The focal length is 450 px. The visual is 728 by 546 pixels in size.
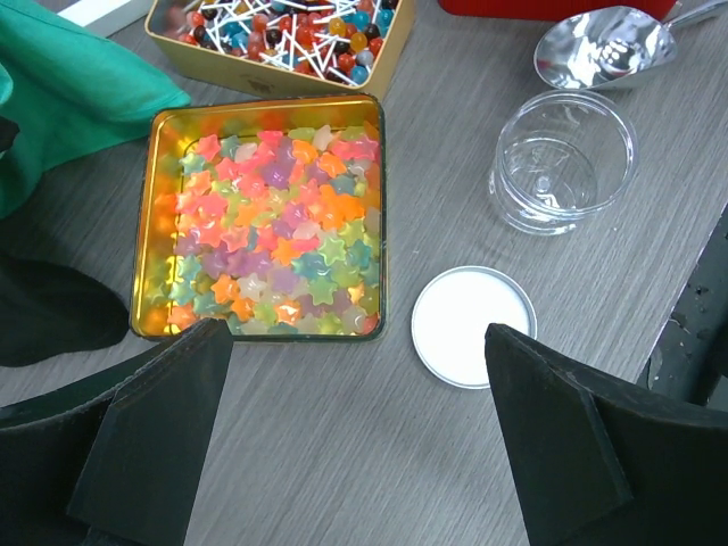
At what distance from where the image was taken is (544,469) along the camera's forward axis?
0.331 feet

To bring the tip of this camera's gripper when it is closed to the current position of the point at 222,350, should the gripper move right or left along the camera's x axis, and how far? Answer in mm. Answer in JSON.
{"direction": "left", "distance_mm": 42}

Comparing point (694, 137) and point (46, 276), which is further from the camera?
point (694, 137)

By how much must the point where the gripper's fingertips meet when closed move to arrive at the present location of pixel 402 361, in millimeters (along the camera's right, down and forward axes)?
(30, 43, 171)

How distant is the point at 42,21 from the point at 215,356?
0.793ft

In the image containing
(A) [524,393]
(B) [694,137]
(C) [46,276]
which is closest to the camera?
(A) [524,393]

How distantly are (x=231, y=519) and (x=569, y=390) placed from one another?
0.989 ft

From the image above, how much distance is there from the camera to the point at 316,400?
1.056ft

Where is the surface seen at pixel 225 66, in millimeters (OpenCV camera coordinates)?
(-109, -163, 347)

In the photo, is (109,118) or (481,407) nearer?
(481,407)

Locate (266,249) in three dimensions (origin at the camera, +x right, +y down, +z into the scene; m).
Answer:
(-0.074, -0.019, 0.336)

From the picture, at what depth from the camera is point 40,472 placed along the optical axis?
6.1 centimetres

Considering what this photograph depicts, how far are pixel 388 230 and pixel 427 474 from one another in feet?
0.577

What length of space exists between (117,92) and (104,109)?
2.1cm

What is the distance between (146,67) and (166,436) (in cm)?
30.2

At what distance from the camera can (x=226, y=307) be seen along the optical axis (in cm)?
33.4

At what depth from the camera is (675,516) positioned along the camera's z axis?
0.206 feet

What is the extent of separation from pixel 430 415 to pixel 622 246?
0.182 m

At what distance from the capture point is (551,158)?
33.3 cm

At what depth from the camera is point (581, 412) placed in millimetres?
84

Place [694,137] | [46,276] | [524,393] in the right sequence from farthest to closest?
[694,137] → [46,276] → [524,393]

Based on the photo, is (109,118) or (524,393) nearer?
(524,393)

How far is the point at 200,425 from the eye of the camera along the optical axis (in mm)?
122

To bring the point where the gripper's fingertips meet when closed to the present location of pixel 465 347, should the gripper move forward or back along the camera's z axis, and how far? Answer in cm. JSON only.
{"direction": "forward", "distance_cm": 16.4}

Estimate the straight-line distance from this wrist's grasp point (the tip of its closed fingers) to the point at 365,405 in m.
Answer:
0.183

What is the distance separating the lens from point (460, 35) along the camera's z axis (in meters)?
0.365

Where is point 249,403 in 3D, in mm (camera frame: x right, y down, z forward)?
(-85, 94, 328)
